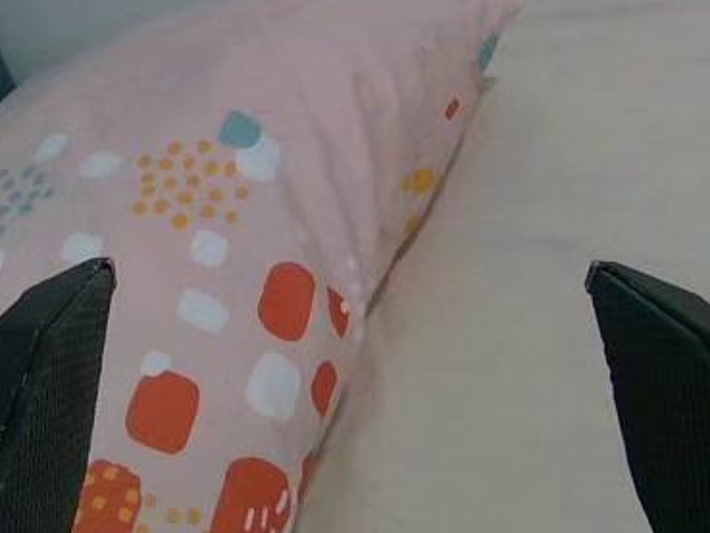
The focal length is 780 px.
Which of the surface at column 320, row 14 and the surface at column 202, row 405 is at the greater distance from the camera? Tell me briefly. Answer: The surface at column 320, row 14 lies farther out.
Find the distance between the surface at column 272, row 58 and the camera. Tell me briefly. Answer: It's 43.5cm away.
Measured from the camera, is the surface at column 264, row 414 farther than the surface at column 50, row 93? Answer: No
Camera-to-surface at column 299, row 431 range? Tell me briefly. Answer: 32.7cm or so.
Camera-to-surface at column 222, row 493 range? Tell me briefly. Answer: About 28.8cm.
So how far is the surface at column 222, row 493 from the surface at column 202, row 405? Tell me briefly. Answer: Close to 3.3cm.
